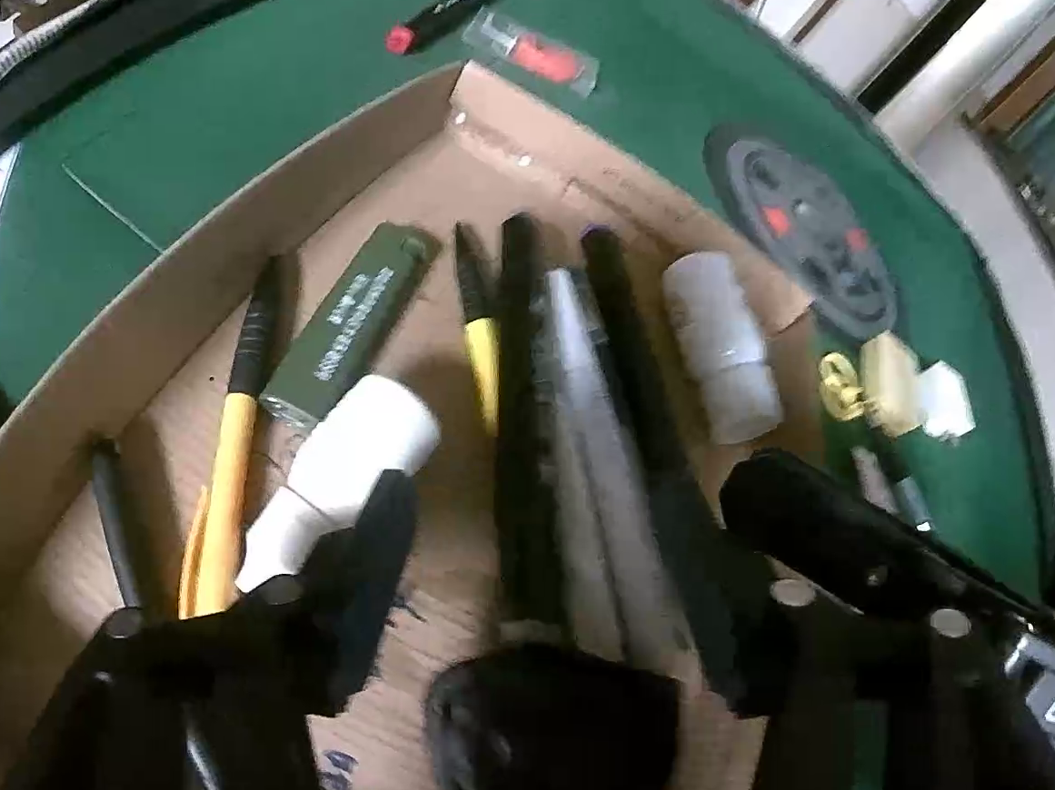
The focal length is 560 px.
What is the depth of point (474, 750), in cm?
9.2
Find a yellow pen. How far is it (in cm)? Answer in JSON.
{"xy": [236, 427], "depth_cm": 12.8}
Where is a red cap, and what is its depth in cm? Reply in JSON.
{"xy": [399, 39], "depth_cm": 26.8}
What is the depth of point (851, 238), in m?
0.418
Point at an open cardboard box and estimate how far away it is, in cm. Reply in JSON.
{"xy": [372, 119], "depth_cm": 18.6}
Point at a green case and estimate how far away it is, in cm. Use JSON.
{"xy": [354, 329], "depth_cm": 15.6}
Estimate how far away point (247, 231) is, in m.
0.146
